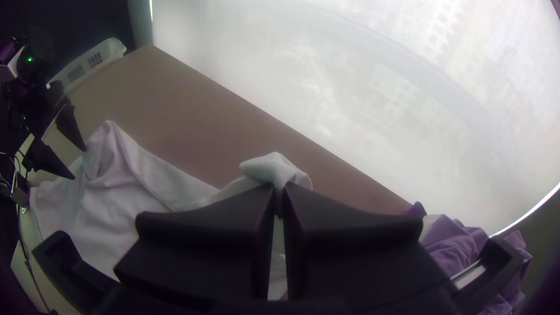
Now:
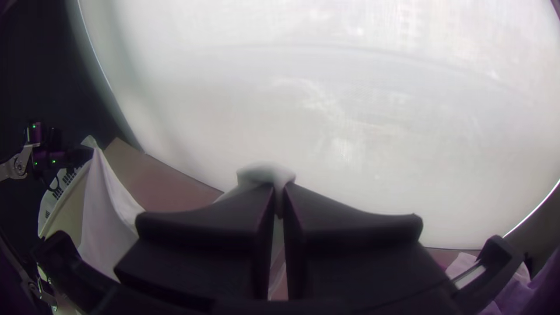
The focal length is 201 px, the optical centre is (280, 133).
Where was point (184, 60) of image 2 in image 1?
out of view
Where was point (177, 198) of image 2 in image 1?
[222, 106]
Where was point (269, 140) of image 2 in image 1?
[306, 89]
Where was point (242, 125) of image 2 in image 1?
[287, 69]
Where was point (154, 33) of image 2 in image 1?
out of view
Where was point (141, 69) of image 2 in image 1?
out of view
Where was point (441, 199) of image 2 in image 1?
[423, 187]
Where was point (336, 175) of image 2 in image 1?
[350, 136]
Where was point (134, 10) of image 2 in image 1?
out of view
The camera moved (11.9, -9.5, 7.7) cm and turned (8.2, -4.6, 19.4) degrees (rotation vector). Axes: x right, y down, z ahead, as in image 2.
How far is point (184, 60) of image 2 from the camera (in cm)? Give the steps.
Same point in image 1: out of view, so can't triangulate
Depth by eye ≈ 49.5 cm
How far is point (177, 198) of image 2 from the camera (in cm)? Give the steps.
Same point in image 1: (222, 106)
Lens distortion: too large to triangulate
Depth by eye ≈ 37.0 cm
